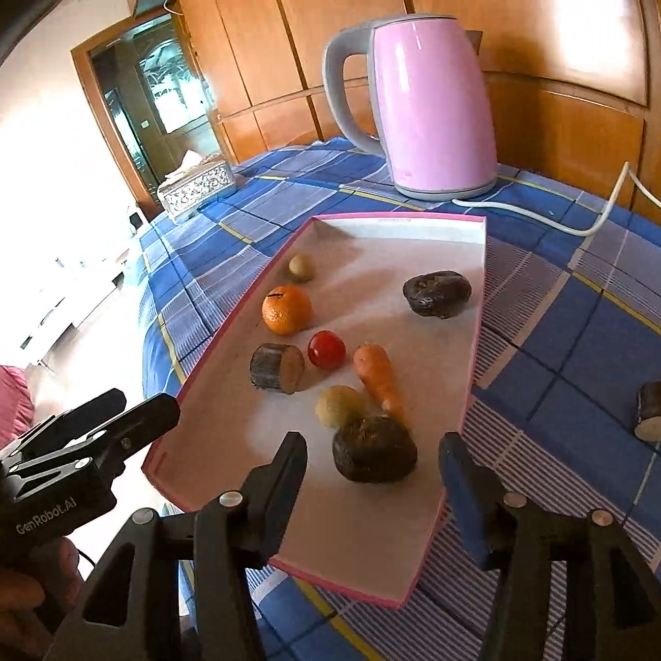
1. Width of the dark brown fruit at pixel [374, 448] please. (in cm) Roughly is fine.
4 cm.
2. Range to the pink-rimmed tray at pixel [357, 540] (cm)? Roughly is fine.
15 cm.
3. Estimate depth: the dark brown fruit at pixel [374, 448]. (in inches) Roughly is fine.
6 in.
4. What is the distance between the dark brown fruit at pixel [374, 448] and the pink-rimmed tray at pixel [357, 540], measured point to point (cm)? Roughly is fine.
5 cm.
